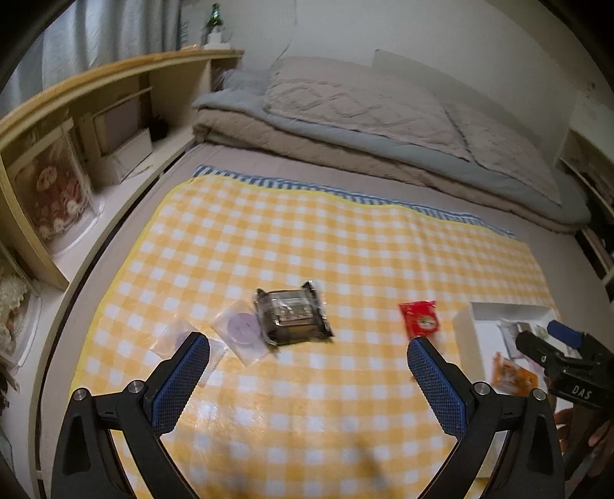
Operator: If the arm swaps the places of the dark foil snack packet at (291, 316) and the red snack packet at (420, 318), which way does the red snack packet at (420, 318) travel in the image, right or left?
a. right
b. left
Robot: b. left
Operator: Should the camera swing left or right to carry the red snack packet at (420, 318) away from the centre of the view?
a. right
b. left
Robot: b. left
